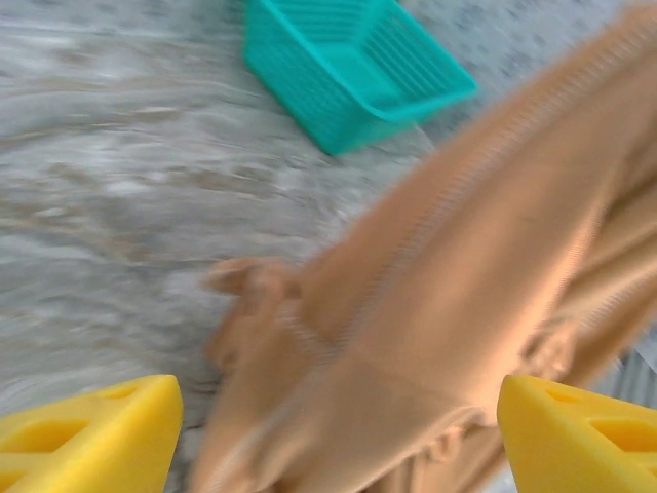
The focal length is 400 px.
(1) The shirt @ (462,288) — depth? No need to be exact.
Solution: 0.12m.
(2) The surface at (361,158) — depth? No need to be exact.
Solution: 0.56m.
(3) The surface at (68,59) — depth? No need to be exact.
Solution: 0.40m.
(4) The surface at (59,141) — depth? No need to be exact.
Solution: 0.34m.
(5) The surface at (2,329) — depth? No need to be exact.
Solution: 0.25m.
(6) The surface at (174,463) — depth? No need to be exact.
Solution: 0.26m.
